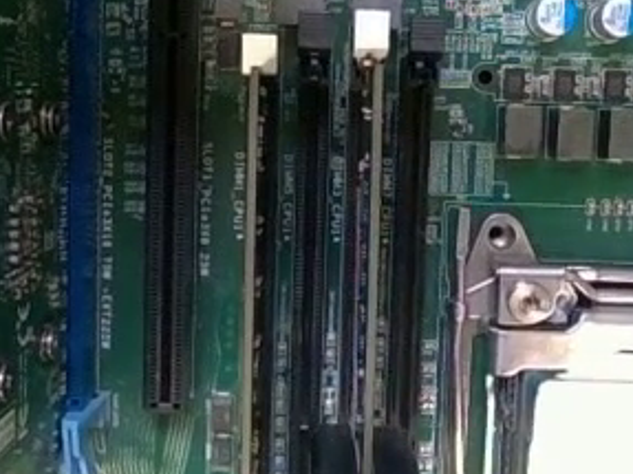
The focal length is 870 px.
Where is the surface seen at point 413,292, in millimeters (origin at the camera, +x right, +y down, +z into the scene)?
(20, 11, 179)

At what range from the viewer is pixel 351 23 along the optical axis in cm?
17.2

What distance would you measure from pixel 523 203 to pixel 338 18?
2.11 inches

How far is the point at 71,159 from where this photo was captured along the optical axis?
177mm

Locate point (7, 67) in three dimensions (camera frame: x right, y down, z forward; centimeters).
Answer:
(-4.9, -2.7, 13.4)

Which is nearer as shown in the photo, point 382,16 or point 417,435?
point 382,16

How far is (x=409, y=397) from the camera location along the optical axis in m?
0.18

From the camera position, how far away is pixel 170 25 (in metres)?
0.17

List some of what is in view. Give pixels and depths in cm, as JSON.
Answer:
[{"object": "CPU socket", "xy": [625, 419], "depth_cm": 18.0}]

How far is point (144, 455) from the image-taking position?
0.615ft

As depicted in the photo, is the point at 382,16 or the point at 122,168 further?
the point at 122,168

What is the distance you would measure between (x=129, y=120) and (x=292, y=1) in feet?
0.14

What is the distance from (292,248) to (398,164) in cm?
2.7

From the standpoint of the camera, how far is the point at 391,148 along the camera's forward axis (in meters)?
0.18

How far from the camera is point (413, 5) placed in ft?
0.57

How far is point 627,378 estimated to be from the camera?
0.18 metres

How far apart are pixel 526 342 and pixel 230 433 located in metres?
0.06
